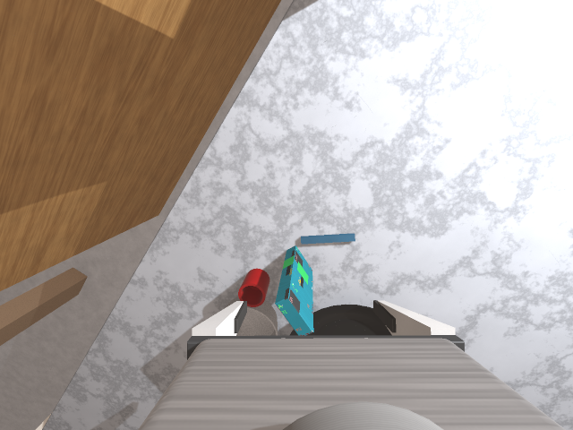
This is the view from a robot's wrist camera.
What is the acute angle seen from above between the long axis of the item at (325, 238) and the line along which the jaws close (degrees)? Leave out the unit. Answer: 5
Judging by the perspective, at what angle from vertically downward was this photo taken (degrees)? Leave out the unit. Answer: 18
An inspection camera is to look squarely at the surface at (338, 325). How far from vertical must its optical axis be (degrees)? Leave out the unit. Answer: 0
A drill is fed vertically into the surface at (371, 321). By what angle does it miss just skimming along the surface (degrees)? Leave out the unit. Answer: 65
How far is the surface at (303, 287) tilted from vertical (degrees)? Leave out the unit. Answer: 0
